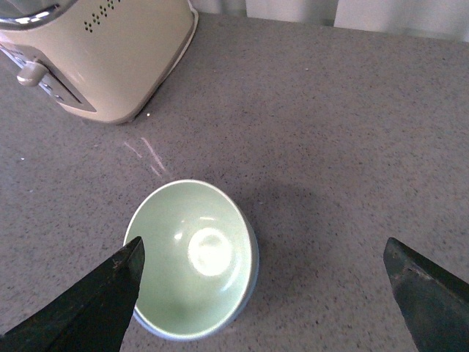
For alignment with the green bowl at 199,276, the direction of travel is left.
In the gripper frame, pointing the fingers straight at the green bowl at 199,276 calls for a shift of 0.046 meters left and 0.173 meters down.
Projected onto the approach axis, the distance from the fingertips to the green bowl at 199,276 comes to 0.138 meters.
